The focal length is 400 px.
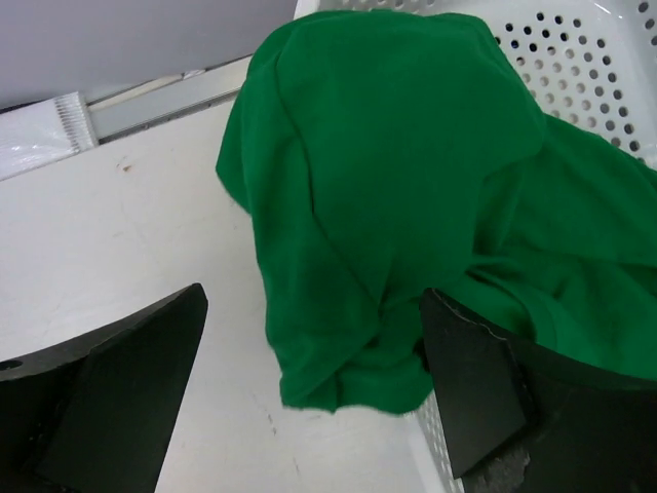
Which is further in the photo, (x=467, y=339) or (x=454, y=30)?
(x=454, y=30)

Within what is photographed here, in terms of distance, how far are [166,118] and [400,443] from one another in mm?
292

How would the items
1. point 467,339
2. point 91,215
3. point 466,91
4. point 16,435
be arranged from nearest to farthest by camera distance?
point 16,435, point 467,339, point 466,91, point 91,215

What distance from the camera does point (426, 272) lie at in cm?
17.7

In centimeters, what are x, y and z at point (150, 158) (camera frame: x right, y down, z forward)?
(-12.8, -6.7, 28.6)

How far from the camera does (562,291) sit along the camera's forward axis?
25.9 cm

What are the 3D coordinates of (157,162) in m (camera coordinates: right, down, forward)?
(-0.123, -0.064, 0.286)

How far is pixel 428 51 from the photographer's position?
17.1 cm

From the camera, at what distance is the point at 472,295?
0.197 m

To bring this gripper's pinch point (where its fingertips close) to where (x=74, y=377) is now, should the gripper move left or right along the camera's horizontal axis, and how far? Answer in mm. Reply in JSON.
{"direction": "left", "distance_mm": 41}

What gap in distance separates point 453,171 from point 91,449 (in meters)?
0.163

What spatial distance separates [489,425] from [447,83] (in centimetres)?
14.2

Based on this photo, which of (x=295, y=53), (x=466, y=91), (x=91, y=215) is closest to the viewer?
(x=295, y=53)

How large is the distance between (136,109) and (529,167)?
0.281m

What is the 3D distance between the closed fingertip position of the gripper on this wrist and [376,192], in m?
0.050

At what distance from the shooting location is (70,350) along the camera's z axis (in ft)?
0.281

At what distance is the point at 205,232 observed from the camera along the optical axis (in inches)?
11.23

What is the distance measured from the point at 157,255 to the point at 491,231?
226 millimetres

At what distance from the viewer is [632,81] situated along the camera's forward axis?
261mm

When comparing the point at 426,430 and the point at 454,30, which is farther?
the point at 426,430

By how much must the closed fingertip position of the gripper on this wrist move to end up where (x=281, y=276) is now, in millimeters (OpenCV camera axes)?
(-14, -6, 26)

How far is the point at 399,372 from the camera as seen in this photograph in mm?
189

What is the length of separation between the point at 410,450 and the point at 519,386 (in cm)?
23.4

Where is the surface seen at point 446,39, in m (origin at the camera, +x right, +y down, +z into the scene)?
(0.052, -0.094, 0.176)

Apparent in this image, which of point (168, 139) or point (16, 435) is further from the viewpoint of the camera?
point (168, 139)

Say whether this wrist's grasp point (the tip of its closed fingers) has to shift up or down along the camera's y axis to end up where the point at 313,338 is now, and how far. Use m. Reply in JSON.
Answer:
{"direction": "down", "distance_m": 0.022}

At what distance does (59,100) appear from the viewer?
0.978 feet
